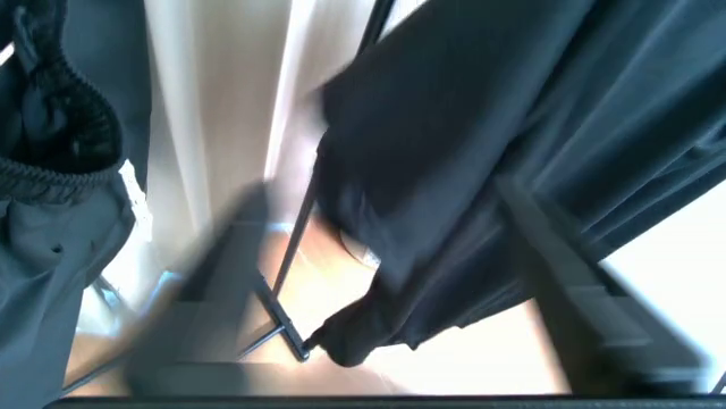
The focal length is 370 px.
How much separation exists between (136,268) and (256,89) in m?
0.57

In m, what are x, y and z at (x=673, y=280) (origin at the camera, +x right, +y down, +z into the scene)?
(0.996, 0.239, 1.162)

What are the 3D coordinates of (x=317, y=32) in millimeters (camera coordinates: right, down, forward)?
(-71, -287, 613)

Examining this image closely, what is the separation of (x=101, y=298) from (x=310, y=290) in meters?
0.60

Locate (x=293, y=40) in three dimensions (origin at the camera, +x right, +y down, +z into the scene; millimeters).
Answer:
(-108, -267, 598)

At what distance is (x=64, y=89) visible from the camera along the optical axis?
0.843 feet

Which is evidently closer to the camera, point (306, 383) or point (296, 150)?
point (296, 150)

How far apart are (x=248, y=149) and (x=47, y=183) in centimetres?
58.0

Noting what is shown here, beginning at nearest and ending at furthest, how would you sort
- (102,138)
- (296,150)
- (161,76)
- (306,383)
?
(102,138) < (161,76) < (296,150) < (306,383)

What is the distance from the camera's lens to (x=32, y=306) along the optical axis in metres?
0.28

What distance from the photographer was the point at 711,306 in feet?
3.65

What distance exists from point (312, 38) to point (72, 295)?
0.49m

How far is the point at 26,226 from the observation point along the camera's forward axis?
0.771 feet

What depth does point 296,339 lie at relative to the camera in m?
1.14

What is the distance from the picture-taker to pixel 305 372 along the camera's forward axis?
112.0 cm

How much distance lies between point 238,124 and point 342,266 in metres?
0.78

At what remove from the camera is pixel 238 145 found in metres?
0.76

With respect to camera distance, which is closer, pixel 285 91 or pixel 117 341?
pixel 285 91

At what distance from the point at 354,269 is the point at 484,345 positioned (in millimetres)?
553

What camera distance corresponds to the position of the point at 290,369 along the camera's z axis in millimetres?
1105

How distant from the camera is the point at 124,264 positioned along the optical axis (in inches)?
32.23

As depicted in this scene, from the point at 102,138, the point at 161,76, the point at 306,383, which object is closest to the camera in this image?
the point at 102,138

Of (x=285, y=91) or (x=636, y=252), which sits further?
(x=636, y=252)
